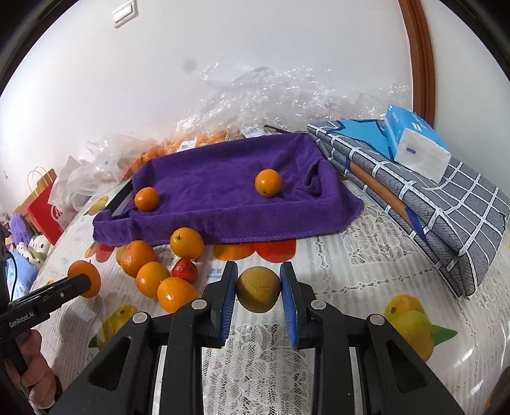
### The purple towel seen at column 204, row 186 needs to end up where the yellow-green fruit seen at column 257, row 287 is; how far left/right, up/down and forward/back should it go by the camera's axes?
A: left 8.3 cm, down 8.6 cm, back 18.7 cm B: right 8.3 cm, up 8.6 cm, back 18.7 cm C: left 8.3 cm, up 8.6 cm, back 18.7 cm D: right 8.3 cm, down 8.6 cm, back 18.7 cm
D

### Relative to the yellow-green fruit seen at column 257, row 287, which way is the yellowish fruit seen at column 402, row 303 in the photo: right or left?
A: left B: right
B

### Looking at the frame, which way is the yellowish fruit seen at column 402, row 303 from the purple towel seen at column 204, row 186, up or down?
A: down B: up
A

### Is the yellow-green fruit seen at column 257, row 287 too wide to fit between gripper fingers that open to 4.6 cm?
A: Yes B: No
B

